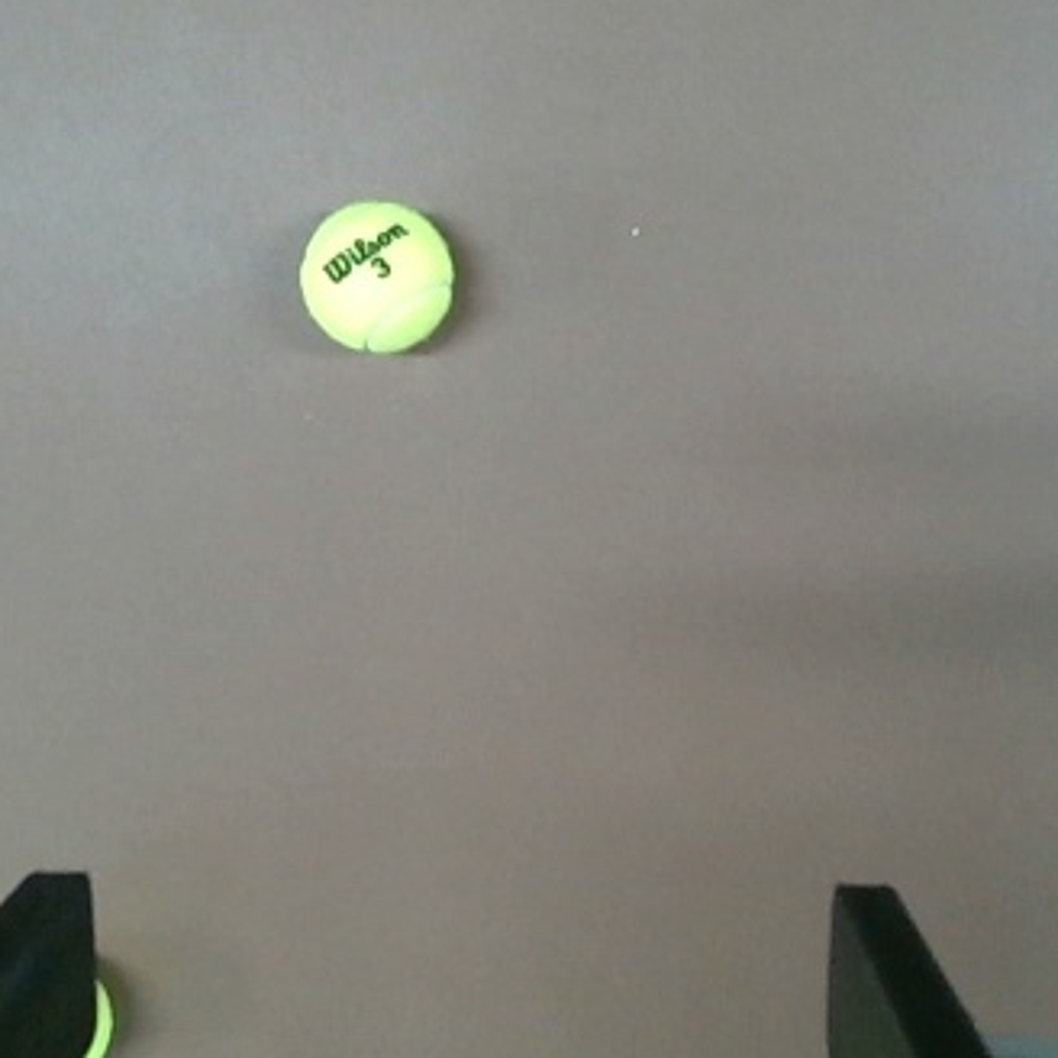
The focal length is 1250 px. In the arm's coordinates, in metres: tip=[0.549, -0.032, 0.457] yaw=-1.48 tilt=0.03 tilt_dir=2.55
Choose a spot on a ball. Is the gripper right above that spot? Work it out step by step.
Ball: at (379, 266)
Spot straight below the gripper: (541, 502)
Offset right in the image ≈ -0.068 m
Offset up in the image ≈ 0.114 m
Image right, in the arm's axes = (cos(yaw), sin(yaw)) = (cos(-1.48), sin(-1.48)) = (0.091, -0.996)
Image up, in the arm's axes = (-sin(yaw), cos(yaw)) = (0.996, 0.091)
Move = offset right × image right + offset up × image up = -0.068 × (0.091, -0.996) + 0.114 × (0.996, 0.091) = (0.107, 0.078) m
Target = tip + move = (0.549, -0.032) + (0.107, 0.078) = (0.656, 0.046) m
Length of the move = √(0.107² + 0.078²) = 0.132 m
Lined up (within 0.02 m)? 0.132 ≥ 0.02, so no
